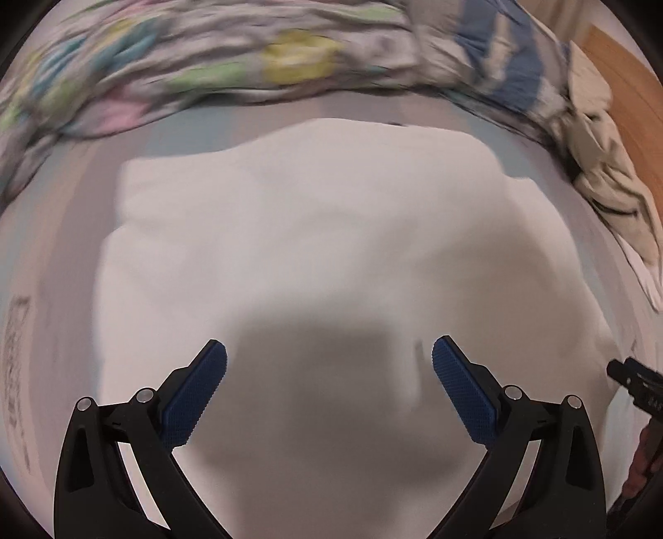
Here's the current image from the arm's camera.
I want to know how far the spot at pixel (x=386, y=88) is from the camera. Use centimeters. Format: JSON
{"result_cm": 41}
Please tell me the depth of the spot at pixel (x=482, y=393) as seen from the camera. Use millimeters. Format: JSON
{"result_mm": 69}
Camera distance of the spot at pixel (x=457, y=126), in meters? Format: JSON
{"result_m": 0.39}
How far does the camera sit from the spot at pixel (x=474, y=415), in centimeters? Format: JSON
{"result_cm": 7}
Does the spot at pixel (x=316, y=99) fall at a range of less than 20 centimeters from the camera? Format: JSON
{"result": false}
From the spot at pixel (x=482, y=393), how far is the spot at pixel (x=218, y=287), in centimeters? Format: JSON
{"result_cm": 16}
